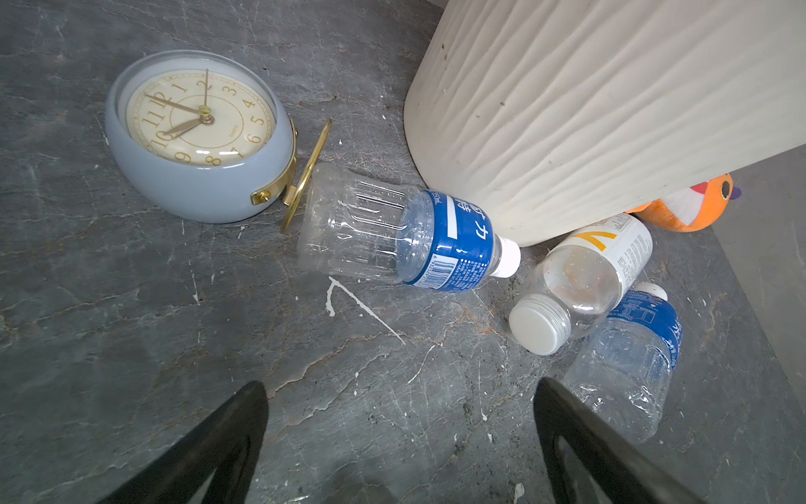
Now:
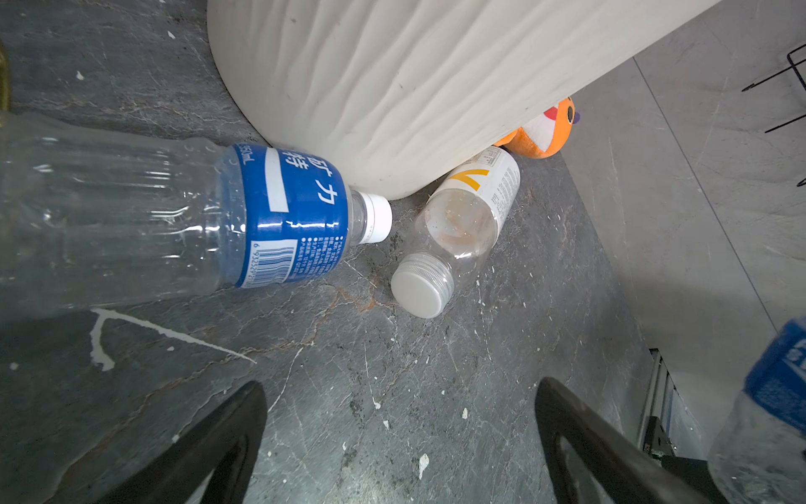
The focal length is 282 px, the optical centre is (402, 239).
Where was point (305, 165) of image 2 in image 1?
[469, 210]
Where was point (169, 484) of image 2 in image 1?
on the gripper
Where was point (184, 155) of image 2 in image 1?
[408, 195]
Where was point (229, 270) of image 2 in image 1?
[414, 270]
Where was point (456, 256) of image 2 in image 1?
[573, 306]
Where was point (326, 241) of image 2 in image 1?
[475, 265]
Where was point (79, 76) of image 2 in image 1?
[340, 142]
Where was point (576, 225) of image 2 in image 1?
[731, 317]
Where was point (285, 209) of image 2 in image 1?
[455, 237]
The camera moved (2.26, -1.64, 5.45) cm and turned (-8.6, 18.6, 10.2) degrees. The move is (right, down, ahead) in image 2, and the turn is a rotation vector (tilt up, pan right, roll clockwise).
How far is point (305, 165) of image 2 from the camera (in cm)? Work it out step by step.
In image 1: (469, 210)
Lens distortion: small
Without the rotation = (469, 210) rotated by (8.6, -18.6, -10.2) degrees = (367, 164)
Parallax in x = 367 − 305 = 62 px
Pixels from centre = 367 − 402 = -35 px
Depth = (focal length × move right − pixels from centre × move ahead) ÷ parallax = (282 × 2.26 − (-35) × 5.45) ÷ 62 = (637.32 − (-190.75)) ÷ 62 = 828.07 ÷ 62 = 13.4 cm
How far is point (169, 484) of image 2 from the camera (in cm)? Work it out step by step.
In image 1: it moves with the camera, so can't triangulate
Estimated depth ≈ 5.8 cm
